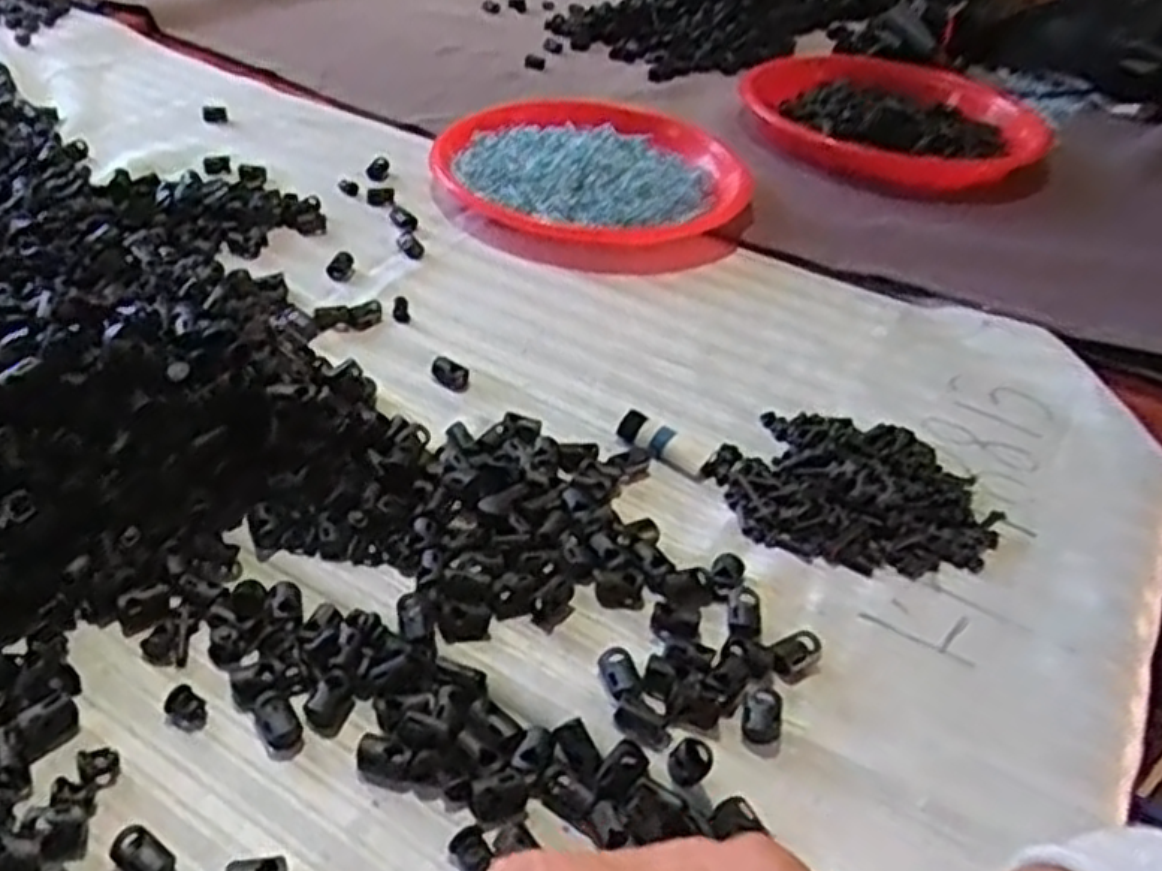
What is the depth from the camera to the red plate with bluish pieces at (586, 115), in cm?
71.2
